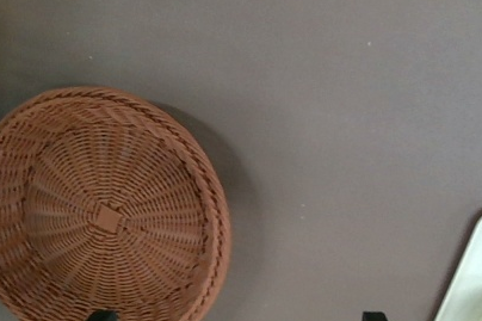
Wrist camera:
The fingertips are 34.6 centimeters off the work surface.
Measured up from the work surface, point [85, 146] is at 1.6 centimeters.
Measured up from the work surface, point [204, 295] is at 5.8 centimeters.
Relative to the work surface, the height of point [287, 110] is 0.0 centimeters.
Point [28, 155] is 2.2 centimeters above the work surface.
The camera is 49.6 centimeters above the work surface.
